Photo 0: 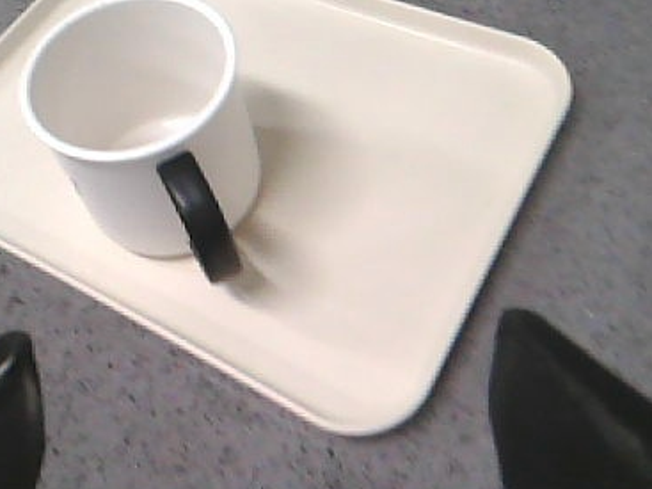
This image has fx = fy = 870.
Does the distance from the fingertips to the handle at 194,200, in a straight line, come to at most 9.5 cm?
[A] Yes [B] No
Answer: B
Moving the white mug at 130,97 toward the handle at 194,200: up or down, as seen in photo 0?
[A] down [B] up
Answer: A
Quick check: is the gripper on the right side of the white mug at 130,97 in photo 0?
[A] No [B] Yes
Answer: B
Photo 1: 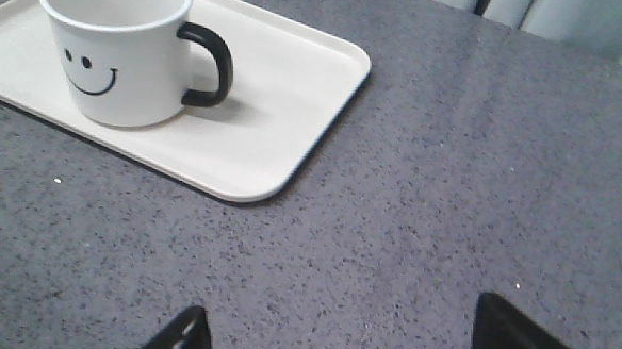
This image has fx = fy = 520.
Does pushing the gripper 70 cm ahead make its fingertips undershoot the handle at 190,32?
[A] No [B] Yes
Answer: A
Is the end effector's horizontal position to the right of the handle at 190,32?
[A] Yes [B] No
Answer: A
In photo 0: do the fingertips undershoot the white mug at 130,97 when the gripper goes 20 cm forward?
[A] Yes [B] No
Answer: A
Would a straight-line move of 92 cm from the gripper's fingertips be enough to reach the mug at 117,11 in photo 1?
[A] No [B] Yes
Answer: B
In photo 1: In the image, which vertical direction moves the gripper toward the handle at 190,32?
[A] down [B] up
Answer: B
